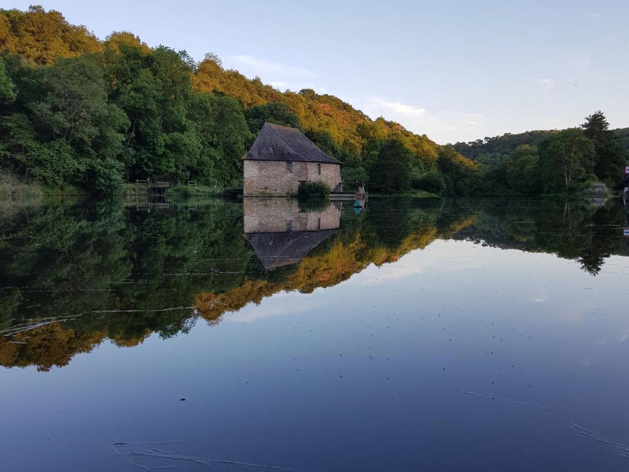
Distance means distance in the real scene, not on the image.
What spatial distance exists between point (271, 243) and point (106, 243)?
15.0 feet

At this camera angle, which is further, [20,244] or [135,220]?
[135,220]

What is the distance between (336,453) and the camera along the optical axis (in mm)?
3271

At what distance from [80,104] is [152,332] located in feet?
123

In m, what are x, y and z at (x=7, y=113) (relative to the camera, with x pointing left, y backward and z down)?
(24.98, -37.56, -9.97)

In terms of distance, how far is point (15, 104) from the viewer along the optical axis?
38.4 metres

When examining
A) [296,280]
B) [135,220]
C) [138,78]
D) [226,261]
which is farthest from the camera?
[138,78]

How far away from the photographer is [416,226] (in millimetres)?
19688

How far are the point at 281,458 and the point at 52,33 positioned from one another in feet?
218

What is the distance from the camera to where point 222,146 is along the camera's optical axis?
5947 cm

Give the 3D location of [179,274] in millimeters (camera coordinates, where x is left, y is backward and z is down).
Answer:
(2679, -9117, 769)

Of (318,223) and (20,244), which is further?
(318,223)

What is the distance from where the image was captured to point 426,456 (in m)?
3.23

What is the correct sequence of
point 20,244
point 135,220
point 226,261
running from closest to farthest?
point 226,261 → point 20,244 → point 135,220

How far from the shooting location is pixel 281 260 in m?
10.9

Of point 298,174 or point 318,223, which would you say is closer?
point 318,223

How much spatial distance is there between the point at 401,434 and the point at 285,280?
548cm

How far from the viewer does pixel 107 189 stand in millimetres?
41344

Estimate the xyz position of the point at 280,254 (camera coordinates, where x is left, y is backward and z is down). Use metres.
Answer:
(0.87, -11.66, 0.46)

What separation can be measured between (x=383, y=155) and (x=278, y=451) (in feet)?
191

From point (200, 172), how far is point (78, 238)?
43.1 meters

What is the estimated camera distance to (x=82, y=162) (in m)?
38.4

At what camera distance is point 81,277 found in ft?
28.9
